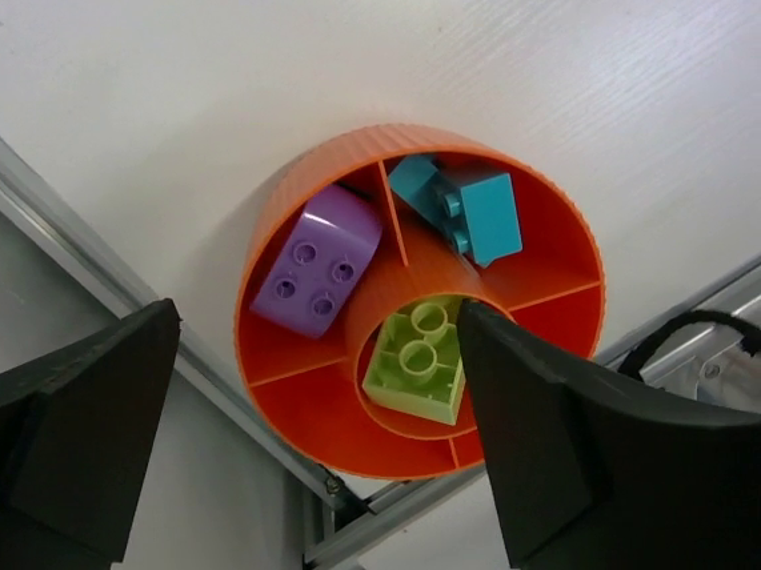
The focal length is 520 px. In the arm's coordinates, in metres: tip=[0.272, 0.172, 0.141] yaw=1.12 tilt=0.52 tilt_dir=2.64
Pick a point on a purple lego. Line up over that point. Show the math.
Purple lego: at (332, 243)
Where the gripper would land: (316, 256)
Gap right in the image ≈ 0.005 m
Gap up in the image ≈ 0.005 m
Image right, in the arm's axes = (cos(yaw), sin(yaw)) = (cos(1.12), sin(1.12)) = (0.436, 0.900)
Image up, in the arm's axes = (-sin(yaw), cos(yaw)) = (-0.900, 0.436)
Move = gap right · image right + gap up · image up = 0.005 · (0.436, 0.900) + 0.005 · (-0.900, 0.436) = (-0.002, 0.007) m
New position = tip + move = (0.272, 0.172) + (-0.002, 0.007) = (0.270, 0.179) m
Distance to move = √((-0.002)² + 0.007²) = 0.007 m
Lined up already (within 0.02 m)? 0.007 < 0.02, so yes
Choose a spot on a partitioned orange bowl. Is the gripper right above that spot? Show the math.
Partitioned orange bowl: at (315, 402)
Where the gripper would land: (316, 256)
Gap right in the image ≈ -0.003 m
Gap up in the image ≈ -0.079 m
Image right, in the arm's axes = (cos(yaw), sin(yaw)) = (cos(1.12), sin(1.12)) = (0.436, 0.900)
Image up, in the arm's axes = (-sin(yaw), cos(yaw)) = (-0.900, 0.436)
Move = gap right · image right + gap up · image up = -0.003 · (0.436, 0.900) + (-0.079) · (-0.900, 0.436) = (0.070, -0.037) m
New position = tip + move = (0.272, 0.172) + (0.070, -0.037) = (0.342, 0.135) m
Distance to move = √(0.070² + (-0.037)²) = 0.079 m
Lined up (within 0.02 m)? 0.079 ≥ 0.02, so no
